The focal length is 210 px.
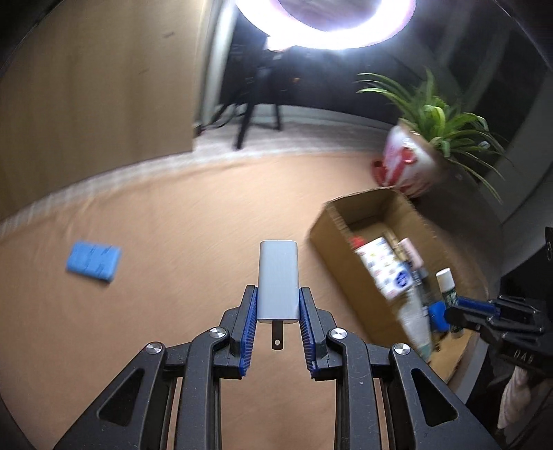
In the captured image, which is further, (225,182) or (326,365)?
(225,182)

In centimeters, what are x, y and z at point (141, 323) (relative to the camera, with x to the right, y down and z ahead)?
(-13.2, 8.5, 16.4)

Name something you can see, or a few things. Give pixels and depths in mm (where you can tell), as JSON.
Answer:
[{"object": "potted plant", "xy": [411, 162], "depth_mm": 333}, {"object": "ring light", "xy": [328, 24]}, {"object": "grey wall charger", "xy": [278, 277], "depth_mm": 115}, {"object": "table", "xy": [194, 215], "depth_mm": 253}, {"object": "box", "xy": [341, 221]}]

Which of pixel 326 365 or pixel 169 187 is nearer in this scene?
pixel 326 365

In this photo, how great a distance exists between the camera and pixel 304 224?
0.962 ft

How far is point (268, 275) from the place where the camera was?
11.5 cm

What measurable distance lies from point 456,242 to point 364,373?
568 millimetres

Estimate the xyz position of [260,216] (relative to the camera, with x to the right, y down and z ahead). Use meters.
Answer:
(-0.023, -0.025, 0.280)

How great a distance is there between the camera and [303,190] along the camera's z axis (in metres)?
0.34

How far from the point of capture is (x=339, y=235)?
226 millimetres

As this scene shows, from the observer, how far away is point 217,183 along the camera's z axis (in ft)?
0.96

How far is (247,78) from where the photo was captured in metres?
0.30

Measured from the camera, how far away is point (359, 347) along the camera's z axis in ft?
0.23

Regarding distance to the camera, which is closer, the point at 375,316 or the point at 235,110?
the point at 375,316

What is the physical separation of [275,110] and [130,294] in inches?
16.71

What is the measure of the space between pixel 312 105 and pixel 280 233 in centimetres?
48.4

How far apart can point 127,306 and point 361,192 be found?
30.6 cm

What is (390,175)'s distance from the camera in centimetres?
40.0
